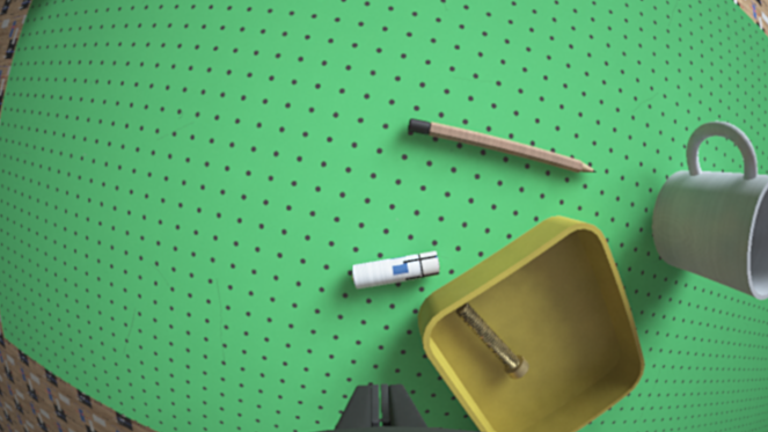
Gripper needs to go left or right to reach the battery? Right.
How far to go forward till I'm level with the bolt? 0.097 m.
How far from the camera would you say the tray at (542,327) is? 0.222 m.
